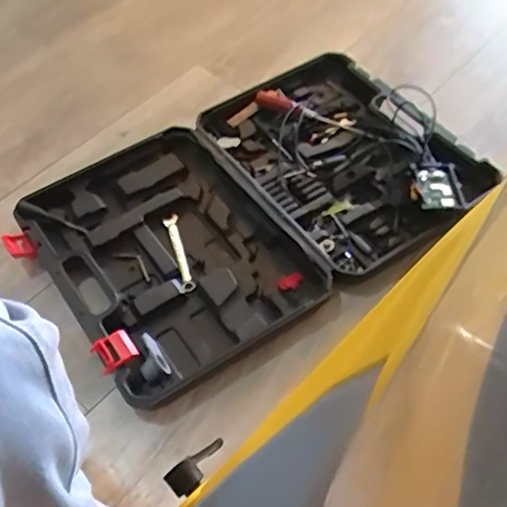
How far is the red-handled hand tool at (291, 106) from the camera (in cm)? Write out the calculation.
Edge pixels: (254, 98), (394, 140)
Physical size parallel to the image plane ≈ 24.7 cm
Size in pixels = √((394 − 254)² + (140 − 98)²) = 146 px
Focal length ≈ 570 px
Distance from the camera = focal length × physical size ÷ size in pixels = 570 × 24.7 ÷ 146 = 96.4 cm
